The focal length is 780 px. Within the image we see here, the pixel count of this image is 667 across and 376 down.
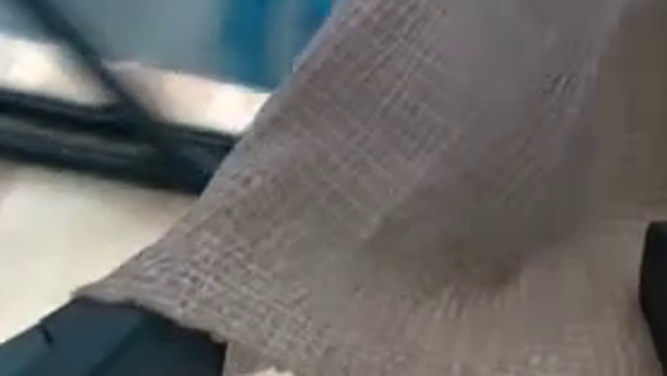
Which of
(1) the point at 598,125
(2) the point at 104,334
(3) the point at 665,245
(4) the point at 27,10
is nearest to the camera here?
(2) the point at 104,334

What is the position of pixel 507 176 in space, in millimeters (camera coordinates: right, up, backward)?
(26, 2, -115)

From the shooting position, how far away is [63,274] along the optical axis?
518mm

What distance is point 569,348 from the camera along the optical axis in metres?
0.111

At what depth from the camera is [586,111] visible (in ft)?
0.395

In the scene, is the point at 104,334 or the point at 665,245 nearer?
the point at 104,334

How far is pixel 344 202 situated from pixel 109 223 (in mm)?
485

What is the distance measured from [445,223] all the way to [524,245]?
0.048 feet

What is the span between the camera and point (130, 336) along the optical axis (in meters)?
0.073

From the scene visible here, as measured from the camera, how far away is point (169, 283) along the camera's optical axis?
86mm

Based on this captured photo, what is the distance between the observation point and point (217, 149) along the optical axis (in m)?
0.634

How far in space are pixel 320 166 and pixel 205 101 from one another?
2.040ft

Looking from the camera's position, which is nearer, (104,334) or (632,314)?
(104,334)

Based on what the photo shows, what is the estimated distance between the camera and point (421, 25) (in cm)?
11.0

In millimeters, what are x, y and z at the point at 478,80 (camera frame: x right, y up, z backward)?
(21, 16, -112)

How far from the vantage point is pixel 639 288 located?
0.358 ft

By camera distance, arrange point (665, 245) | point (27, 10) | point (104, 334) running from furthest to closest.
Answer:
point (27, 10), point (665, 245), point (104, 334)

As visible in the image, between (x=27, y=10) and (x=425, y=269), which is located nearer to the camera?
(x=425, y=269)

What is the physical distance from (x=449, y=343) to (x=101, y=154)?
53.1 centimetres

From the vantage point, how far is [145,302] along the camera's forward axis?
0.268 ft

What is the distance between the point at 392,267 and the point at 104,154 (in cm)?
52.8

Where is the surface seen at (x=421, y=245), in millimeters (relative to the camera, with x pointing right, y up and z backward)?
(12, -8, -110)

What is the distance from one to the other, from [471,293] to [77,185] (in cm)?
51.9
